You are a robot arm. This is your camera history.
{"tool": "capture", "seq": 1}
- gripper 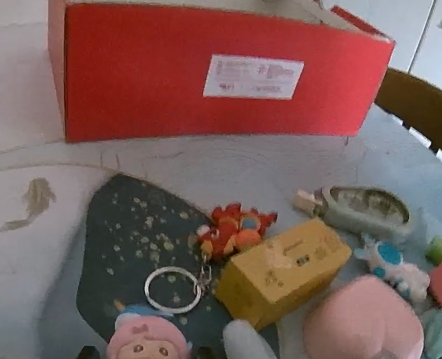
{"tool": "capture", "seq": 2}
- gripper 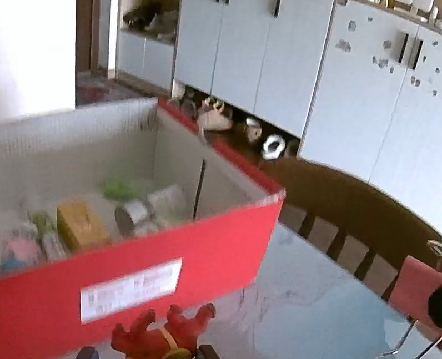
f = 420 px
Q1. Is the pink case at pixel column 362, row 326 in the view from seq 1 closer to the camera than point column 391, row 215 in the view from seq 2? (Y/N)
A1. Y.

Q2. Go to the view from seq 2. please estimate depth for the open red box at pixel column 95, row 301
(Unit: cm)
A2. 26.9 centimetres.

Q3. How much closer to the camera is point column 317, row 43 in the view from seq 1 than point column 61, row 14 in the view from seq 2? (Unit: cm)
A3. 81.3 centimetres.

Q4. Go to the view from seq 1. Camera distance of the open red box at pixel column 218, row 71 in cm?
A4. 30.0 centimetres.

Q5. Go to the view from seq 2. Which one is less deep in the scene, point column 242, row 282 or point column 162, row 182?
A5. Point column 242, row 282.

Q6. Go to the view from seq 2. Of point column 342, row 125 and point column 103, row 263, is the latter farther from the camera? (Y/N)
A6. N.

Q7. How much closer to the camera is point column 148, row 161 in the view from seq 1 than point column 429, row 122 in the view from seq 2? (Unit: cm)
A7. 139.3 centimetres.

